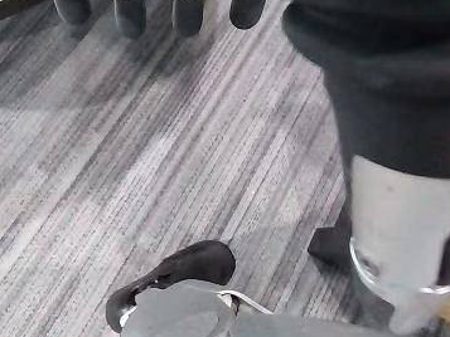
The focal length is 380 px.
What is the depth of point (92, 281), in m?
0.59
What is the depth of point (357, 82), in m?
0.07
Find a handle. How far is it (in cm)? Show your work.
Position in the image: (207, 260)
Edge pixels: (106, 311), (231, 254)
Size in the image = sqrt((231 - 106)**2 + (311 - 254)**2) = 137 px
True size ~ 20.2 cm
Distance from the camera = focal length * true size / size in the image = 380 * 20.2 / 137 = 56.0 cm
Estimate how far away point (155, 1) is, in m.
0.76
